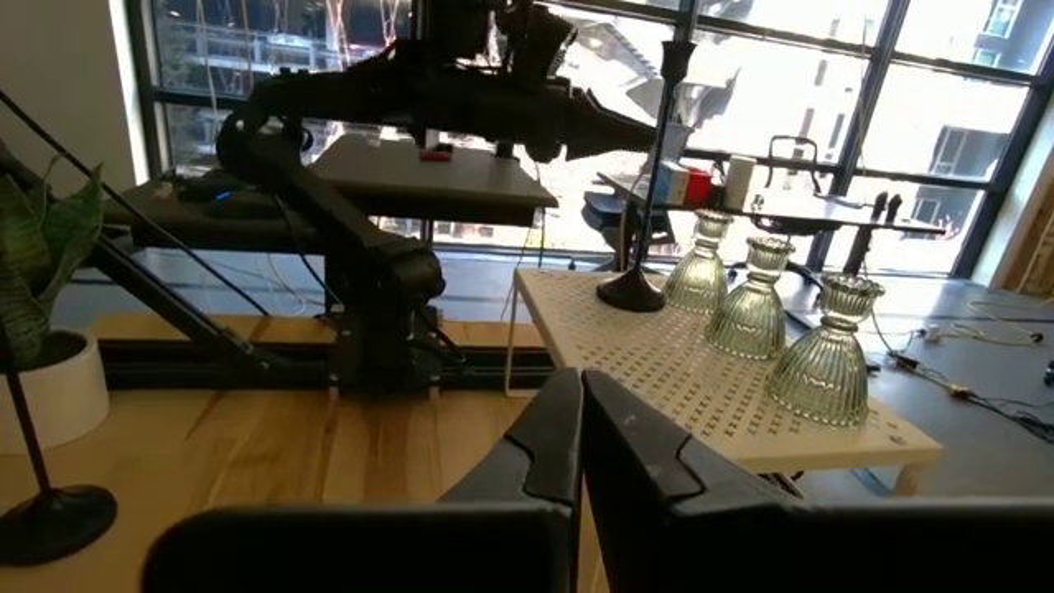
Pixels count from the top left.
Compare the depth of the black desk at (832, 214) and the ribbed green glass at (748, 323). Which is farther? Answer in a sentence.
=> Comparing the black desk at (832, 214) with the ribbed green glass at (748, 323), the object at greater depth is the black desk.
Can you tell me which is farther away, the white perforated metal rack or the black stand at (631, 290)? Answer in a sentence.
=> Between the white perforated metal rack and the black stand at (631, 290), the one lying at greater depth is the black stand.
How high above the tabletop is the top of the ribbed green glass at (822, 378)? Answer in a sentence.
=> Measured up from the tabletop, the highest point of the ribbed green glass at (822, 378) is at 24.1 cm.
